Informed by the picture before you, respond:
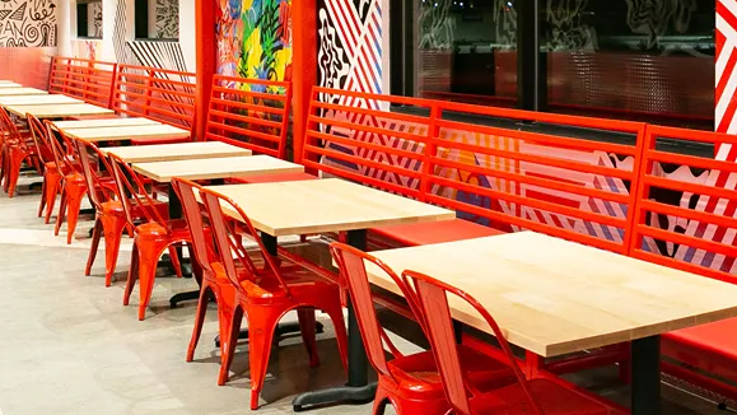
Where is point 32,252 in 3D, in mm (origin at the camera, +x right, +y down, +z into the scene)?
(-2341, 311, 8383)

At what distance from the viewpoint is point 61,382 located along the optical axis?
17.3 feet

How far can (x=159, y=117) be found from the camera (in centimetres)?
1272

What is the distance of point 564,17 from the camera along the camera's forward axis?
6261mm

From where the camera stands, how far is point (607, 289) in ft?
10.4

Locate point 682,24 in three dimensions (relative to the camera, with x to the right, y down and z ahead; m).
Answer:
(1.52, -0.89, 5.29)

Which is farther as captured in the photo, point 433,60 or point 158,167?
point 433,60

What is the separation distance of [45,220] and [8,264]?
5.88ft

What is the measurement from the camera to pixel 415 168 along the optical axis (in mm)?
7389

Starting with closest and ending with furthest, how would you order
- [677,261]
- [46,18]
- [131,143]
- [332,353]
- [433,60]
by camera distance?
[677,261] → [332,353] → [433,60] → [131,143] → [46,18]

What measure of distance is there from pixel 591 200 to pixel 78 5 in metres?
14.7

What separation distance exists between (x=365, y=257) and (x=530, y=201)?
2.09 metres

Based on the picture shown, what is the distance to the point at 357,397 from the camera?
478cm

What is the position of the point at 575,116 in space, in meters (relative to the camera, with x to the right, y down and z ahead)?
(1.04, -0.46, 5.58)

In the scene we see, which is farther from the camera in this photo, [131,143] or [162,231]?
[131,143]

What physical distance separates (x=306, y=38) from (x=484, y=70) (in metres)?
2.43

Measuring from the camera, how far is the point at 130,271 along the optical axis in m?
6.62

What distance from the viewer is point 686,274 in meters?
3.39

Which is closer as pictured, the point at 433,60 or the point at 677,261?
the point at 677,261

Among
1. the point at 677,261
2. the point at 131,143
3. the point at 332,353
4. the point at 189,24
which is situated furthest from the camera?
the point at 189,24

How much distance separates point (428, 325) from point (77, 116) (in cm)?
837

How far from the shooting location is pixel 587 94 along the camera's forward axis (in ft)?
20.0

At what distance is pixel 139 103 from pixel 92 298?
6881 mm
